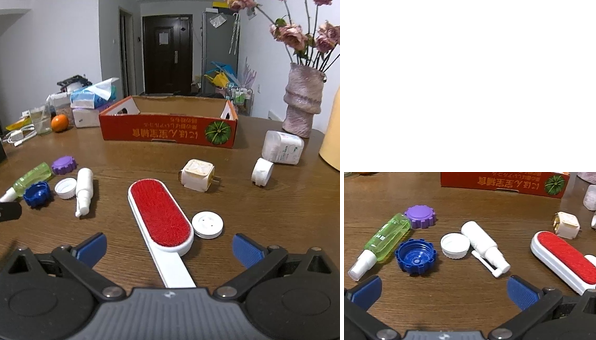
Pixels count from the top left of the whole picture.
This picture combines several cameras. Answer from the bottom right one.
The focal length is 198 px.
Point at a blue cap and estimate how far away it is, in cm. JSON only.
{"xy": [416, 257], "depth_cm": 27.1}
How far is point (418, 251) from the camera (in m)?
0.279
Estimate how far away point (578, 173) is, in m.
0.643
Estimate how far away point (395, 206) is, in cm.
38.8
